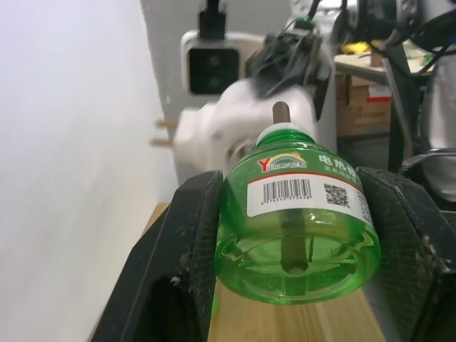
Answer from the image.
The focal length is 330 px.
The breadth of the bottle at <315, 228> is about 0.046 meters.
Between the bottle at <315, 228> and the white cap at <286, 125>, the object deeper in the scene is the white cap.
